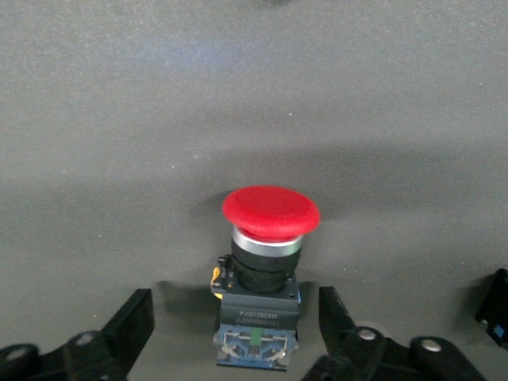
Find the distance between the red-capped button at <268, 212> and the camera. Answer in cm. It's 12cm away.
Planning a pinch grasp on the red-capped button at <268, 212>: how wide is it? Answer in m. Looks like 0.04m.
